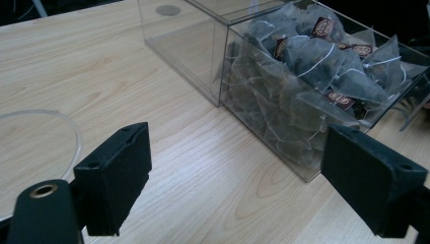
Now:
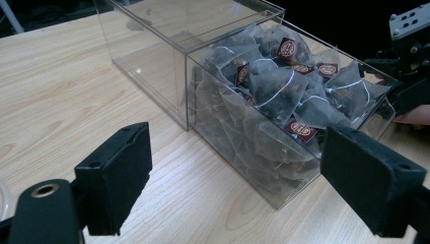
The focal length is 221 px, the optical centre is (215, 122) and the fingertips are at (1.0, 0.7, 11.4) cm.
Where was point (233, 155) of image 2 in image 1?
[265, 129]
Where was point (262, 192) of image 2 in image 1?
[291, 166]
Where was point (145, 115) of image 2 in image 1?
[177, 91]
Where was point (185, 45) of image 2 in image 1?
[227, 17]
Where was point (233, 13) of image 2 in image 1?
out of view
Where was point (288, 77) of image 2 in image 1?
[327, 50]
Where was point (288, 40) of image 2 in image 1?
[324, 19]
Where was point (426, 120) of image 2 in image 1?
out of view
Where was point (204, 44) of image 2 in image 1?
[245, 17]
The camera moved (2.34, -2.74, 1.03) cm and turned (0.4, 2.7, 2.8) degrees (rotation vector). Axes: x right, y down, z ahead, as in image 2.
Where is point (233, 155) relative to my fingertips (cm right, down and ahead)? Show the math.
Same point in image 1: (265, 129)
Lens distortion: small
Without the rotation = (265, 129) rotated by (-0.4, -2.7, -2.8) degrees = (254, 128)
Disparity in y = 128 - 155 = -27 px
Pixels from centre = 128 - 122 = 6 px
Depth = (focal length * move down - pixels from centre * move ahead) / disparity = (221 * (-2.74) - 6 * 1.03) / (-27) = (-605.54 - 6.18) / (-27) = -611.72 / (-27) = 22.7 cm
Right of the camera = (x - centre x) * depth / focal length = (233 - 215) * 22.7 / 221 = 1.8 cm
Down from the camera = (y - centre y) * depth / focal length = (155 - 122) * 22.7 / 221 = 3.4 cm
Offset = (right, down, depth) - fingertips = (1.8, 3.4, 22.7) - (1.0, 0.7, 11.4) = (0.8, 2.7, 11.3) cm
Is that point where the fingertips would close? no
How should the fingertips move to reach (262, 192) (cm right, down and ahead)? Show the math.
Same point in image 1: (291, 166)
Lens distortion: small
Without the rotation = (291, 166) rotated by (-0.4, -2.7, -2.8) degrees = (282, 163)
Disparity in y = 163 - 192 = -29 px
Pixels from centre = 163 - 122 = 41 px
Depth = (focal length * move down - pixels from centre * move ahead) / disparity = (221 * (-2.74) - 41 * 1.03) / (-29) = (-605.54 - 42.23) / (-29) = -647.77 / (-29) = 22.3 cm
Right of the camera = (x - centre x) * depth / focal length = (262 - 215) * 22.3 / 221 = 4.7 cm
Down from the camera = (y - centre y) * depth / focal length = (192 - 122) * 22.3 / 221 = 7.1 cm
Offset = (right, down, depth) - fingertips = (4.7, 7.1, 22.3) - (1.0, 0.7, 11.4) = (3.7, 6.4, 10.9) cm
Is that point where the fingertips would close? no
